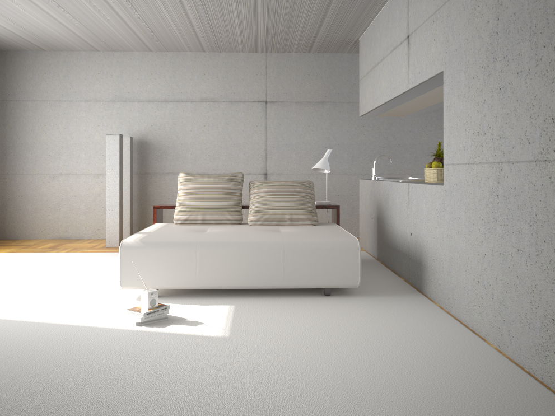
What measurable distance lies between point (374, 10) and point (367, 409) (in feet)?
16.5

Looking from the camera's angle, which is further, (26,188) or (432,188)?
(26,188)

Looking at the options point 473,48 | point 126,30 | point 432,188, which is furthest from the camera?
point 126,30

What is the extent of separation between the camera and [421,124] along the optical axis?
27.5ft

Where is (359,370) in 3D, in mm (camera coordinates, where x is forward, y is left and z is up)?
(2891, -464, -918)

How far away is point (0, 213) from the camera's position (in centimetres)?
825

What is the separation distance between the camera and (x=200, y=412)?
2.40m

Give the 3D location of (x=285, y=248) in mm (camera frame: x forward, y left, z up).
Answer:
(4430, -74, -355)

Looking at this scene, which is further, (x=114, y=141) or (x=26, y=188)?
(x=26, y=188)

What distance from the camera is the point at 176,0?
18.6 feet

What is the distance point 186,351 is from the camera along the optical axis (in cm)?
318

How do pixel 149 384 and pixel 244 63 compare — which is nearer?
pixel 149 384

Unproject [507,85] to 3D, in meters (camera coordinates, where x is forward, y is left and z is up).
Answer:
(2.98, -1.41, 0.75)

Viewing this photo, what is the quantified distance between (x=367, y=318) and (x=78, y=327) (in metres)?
2.14

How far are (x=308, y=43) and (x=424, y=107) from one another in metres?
2.27

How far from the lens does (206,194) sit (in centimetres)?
574

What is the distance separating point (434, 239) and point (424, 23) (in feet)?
6.47

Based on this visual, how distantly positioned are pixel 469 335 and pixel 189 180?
3566mm

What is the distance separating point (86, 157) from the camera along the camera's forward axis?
27.0ft

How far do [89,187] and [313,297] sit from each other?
206 inches

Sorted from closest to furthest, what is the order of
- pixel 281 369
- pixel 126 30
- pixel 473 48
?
pixel 281 369
pixel 473 48
pixel 126 30

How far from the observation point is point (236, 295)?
181 inches

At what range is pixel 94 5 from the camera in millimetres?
5836
